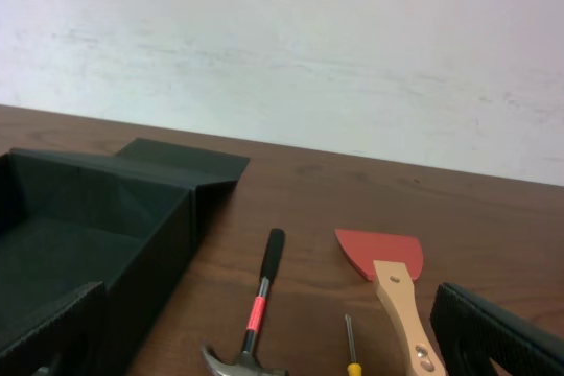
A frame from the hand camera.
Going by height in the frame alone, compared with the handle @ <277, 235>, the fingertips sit lower.
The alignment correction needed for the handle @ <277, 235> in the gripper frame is 1 cm right and 14 cm down.
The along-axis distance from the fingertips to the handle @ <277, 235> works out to 26 cm.
